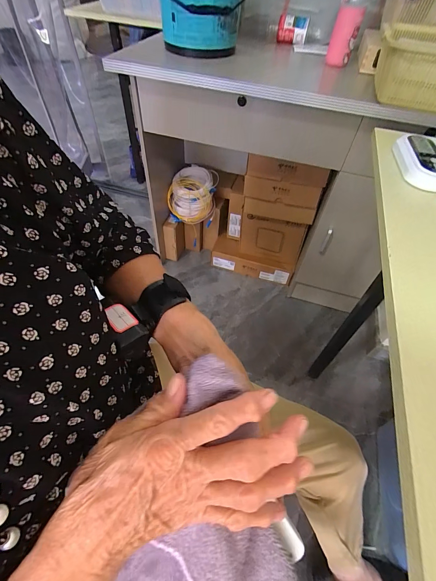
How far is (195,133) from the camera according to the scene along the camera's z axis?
2.630 feet

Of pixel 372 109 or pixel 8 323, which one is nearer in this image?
pixel 8 323

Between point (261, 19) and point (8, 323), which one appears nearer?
point (8, 323)

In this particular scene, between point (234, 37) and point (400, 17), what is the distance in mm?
395

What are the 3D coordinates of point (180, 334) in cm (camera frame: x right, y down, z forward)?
(-3.7, 4.3, 27.2)

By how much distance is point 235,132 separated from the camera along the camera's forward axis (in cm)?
76.8

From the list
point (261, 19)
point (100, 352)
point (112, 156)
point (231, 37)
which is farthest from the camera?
point (112, 156)

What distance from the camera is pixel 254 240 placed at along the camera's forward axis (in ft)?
3.876

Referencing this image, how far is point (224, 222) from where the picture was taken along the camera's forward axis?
4.114 feet

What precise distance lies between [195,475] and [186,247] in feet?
3.799

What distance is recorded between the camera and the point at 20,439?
17.4cm

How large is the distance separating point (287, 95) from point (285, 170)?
0.748 ft

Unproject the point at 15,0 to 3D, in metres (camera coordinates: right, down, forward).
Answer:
(-0.826, -1.183, 1.142)

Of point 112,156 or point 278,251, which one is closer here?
point 278,251

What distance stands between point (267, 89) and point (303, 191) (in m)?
0.333

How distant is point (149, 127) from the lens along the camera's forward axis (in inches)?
32.06

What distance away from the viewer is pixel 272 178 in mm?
893

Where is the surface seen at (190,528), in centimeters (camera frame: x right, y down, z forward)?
(-2.1, 18.6, 21.9)

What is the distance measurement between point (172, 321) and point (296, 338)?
2.937 ft

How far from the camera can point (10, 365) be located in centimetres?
16.5

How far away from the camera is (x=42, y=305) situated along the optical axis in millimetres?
183

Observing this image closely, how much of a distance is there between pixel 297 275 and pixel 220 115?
2.029ft

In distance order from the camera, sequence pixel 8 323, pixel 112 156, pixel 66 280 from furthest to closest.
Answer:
1. pixel 112 156
2. pixel 66 280
3. pixel 8 323
